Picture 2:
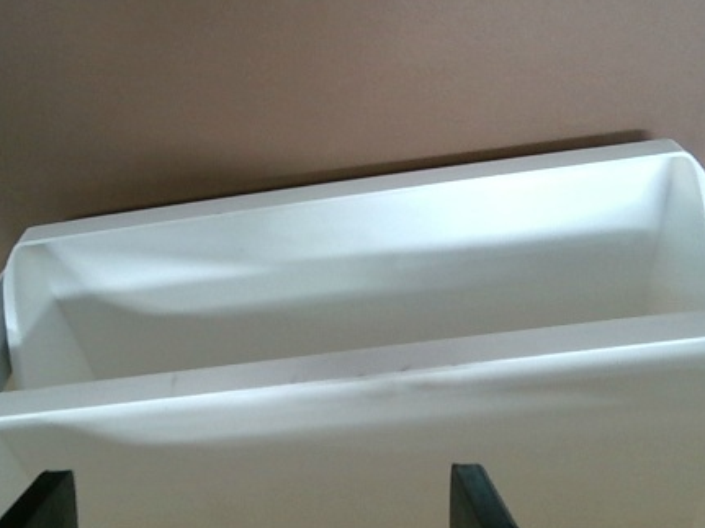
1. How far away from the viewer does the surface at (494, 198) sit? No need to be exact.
About 0.23 m from the camera.
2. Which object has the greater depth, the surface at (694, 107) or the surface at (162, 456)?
That would be the surface at (694, 107).
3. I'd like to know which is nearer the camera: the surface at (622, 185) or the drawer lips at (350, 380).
Should be the drawer lips at (350, 380).
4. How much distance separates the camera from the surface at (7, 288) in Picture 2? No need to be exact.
The camera is 0.23 m from the surface at (7, 288) in Picture 2.
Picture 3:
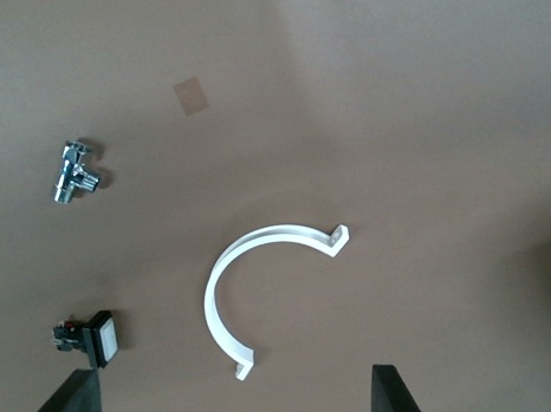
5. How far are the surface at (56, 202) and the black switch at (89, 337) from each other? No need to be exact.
Looks like 0.14 m.
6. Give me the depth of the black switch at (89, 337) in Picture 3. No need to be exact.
About 0.46 m from the camera.
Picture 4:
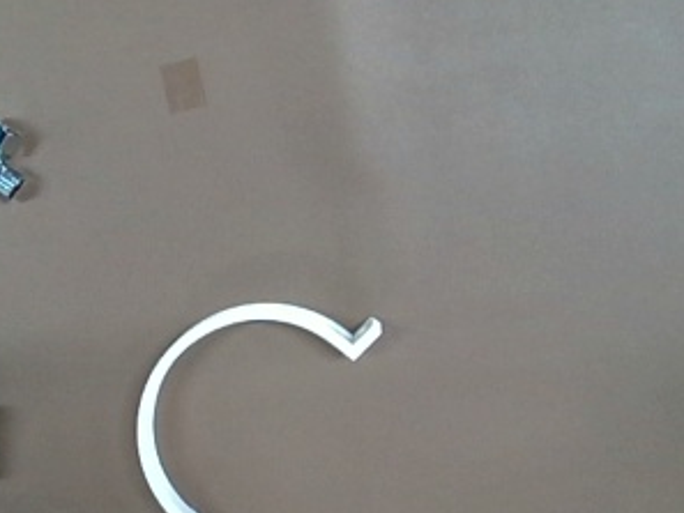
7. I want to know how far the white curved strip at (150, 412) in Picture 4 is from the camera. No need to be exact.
Looks like 0.56 m.
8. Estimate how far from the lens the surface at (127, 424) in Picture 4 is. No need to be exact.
Depth: 0.57 m.
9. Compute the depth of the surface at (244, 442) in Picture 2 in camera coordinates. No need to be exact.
The depth is 0.20 m.
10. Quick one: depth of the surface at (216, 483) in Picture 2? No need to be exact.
It's about 0.21 m away.
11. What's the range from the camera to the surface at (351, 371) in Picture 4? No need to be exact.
I'd say 0.58 m.
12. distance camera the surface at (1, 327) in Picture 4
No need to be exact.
Around 0.56 m.
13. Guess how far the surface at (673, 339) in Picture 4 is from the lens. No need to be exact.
Somewhere near 0.59 m.
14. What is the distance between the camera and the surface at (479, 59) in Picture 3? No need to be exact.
I'd say 0.41 m.
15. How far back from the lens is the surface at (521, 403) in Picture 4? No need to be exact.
0.59 m, roughly.
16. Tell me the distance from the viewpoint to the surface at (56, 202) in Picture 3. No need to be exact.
Its depth is about 0.44 m.
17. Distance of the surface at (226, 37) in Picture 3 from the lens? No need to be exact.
Close to 0.40 m.
